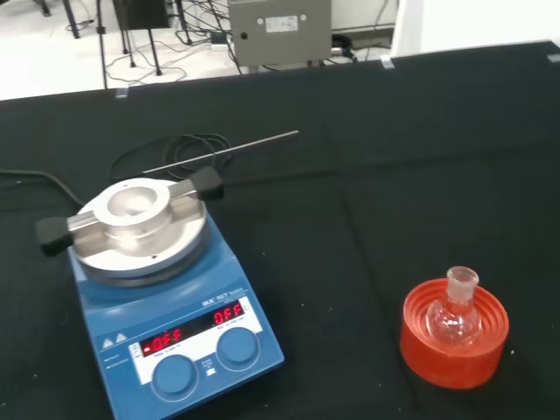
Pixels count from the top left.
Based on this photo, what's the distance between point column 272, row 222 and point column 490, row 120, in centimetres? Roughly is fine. 41
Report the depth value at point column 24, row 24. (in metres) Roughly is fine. 3.36
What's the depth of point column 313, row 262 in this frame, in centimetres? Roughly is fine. 64
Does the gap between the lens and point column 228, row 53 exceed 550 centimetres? no
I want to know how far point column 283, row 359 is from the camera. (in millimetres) 510
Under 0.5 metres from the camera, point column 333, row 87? no
